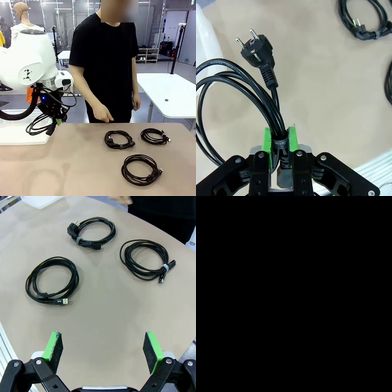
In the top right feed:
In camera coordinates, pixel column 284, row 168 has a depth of 14 centimetres.
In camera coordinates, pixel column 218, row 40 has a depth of 33 centimetres.
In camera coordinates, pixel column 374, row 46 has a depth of 34 centimetres.
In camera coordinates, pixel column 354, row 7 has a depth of 33 centimetres.
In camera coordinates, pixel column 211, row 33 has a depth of 29 centimetres.
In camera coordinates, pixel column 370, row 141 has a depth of 38 centimetres.
